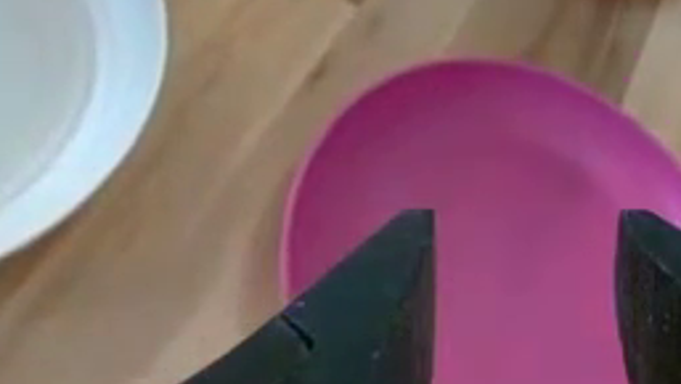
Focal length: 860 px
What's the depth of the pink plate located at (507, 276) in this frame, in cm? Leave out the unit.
35
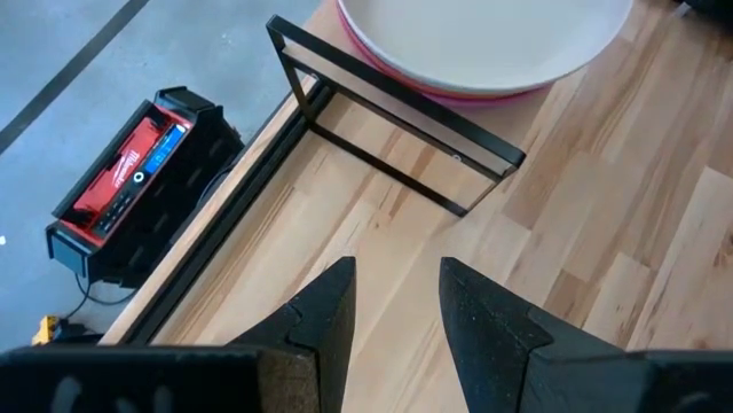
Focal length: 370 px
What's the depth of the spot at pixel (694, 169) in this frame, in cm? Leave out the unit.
42
